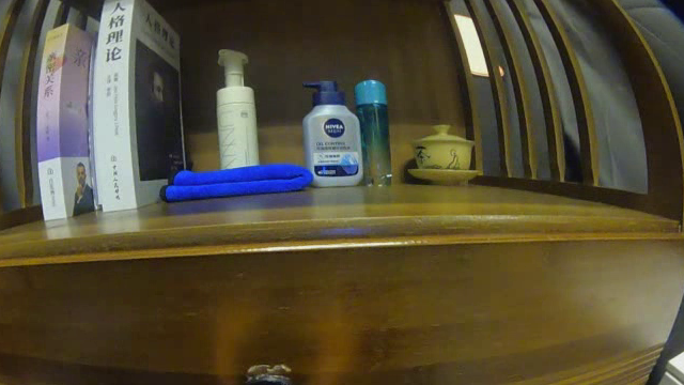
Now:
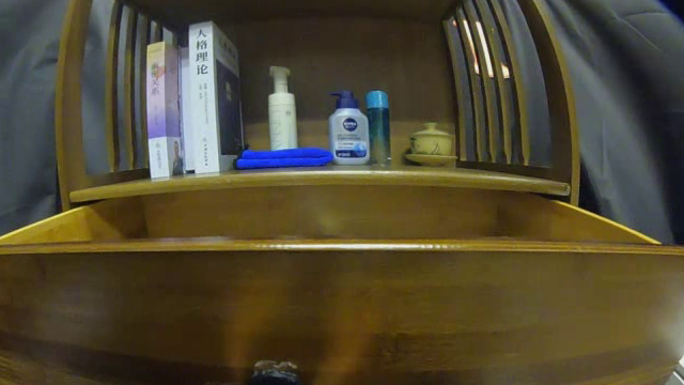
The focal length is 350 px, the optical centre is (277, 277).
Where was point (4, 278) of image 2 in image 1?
moved
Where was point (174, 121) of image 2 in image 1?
[78, 134]
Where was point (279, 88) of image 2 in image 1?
[232, 80]
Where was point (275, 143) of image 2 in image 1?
[226, 159]
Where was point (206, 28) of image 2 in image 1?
[126, 0]
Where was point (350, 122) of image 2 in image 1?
[333, 124]
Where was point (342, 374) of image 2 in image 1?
moved
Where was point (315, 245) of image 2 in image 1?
moved
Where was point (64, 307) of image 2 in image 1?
moved
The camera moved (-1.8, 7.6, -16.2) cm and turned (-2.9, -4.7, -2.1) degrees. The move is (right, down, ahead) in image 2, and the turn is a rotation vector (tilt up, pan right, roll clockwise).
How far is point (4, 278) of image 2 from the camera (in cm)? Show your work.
In image 1: it moved, so can't triangulate
Estimated depth ~ 14.5 cm
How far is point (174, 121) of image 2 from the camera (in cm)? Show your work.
In image 1: (78, 134)
Lens distortion: too large to triangulate
Estimated depth ~ 43.1 cm
